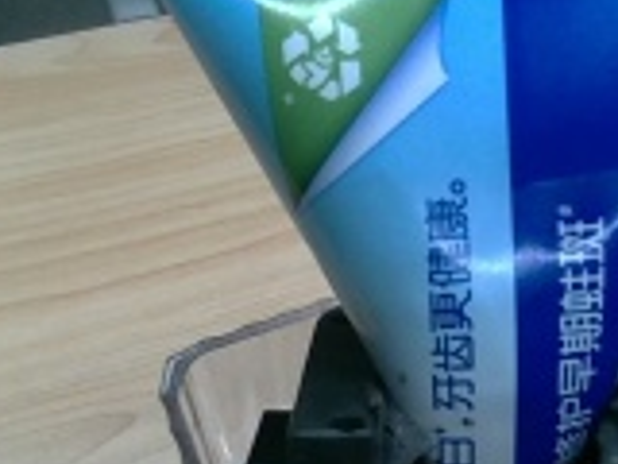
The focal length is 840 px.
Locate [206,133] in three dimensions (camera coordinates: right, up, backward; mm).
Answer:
(-37, 36, -322)

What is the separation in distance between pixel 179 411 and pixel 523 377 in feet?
0.20

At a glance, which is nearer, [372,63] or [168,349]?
[372,63]

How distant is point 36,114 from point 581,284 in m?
0.28

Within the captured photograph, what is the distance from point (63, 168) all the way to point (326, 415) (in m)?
0.25

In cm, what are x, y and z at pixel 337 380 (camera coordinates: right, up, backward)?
(0.3, -1.5, -8.6)

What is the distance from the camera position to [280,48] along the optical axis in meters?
0.07

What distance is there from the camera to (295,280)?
28.1cm

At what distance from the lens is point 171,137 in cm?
32.0

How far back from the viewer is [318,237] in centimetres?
7.8

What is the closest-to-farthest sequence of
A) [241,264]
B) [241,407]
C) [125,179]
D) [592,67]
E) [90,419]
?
[592,67]
[241,407]
[90,419]
[241,264]
[125,179]

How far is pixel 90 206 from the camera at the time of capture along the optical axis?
29.8cm

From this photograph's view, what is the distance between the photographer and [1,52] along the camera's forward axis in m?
0.35

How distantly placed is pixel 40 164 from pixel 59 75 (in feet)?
0.15

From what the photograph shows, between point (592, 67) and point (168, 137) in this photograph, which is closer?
point (592, 67)

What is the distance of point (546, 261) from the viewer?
7.3 centimetres

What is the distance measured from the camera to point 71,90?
33.4cm

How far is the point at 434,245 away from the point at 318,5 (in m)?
0.02

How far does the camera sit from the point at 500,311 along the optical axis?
0.244 feet

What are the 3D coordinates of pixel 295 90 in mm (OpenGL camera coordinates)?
(-1, 12, -72)

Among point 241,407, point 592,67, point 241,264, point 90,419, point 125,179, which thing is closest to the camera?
point 592,67

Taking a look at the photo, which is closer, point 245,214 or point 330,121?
point 330,121

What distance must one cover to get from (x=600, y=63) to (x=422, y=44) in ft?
0.05
